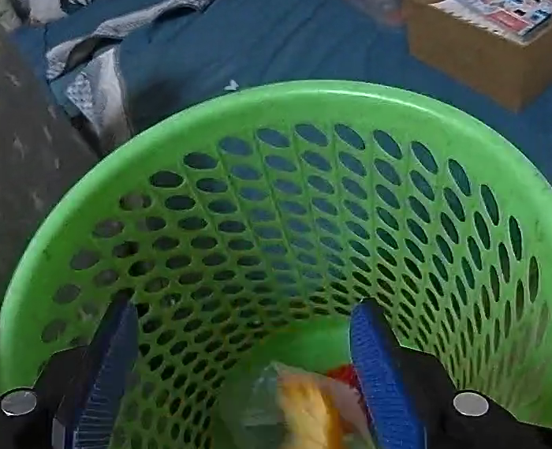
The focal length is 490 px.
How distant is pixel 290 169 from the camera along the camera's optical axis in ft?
0.994

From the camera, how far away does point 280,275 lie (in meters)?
0.376

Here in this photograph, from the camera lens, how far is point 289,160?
0.978ft

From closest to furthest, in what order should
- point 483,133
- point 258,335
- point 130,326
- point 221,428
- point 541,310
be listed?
point 130,326, point 541,310, point 483,133, point 221,428, point 258,335

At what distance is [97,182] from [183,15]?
812mm

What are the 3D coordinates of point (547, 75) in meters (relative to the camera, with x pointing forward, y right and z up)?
(0.572, 0.378, 0.195)

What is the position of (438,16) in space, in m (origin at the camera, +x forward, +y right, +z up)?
(0.585, 0.222, 0.274)

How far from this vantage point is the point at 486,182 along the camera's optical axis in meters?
0.222

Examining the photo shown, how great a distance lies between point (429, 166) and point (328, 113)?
64 millimetres

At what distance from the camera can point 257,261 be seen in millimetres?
358

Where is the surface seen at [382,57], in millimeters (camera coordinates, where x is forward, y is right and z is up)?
(701, 166, 252)

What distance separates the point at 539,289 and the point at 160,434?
0.245 m

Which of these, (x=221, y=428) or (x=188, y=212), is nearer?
(x=188, y=212)

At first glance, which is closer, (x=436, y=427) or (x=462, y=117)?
(x=436, y=427)

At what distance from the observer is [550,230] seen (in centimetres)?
18.0

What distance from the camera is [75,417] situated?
0.075 meters

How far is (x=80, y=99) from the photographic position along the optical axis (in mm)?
898

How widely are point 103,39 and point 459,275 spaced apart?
979 millimetres

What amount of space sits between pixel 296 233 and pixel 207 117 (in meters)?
0.113

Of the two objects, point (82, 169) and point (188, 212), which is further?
point (82, 169)

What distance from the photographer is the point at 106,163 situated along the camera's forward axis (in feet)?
0.871

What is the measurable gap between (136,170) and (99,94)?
67.9 cm

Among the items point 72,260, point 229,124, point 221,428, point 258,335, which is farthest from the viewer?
point 258,335
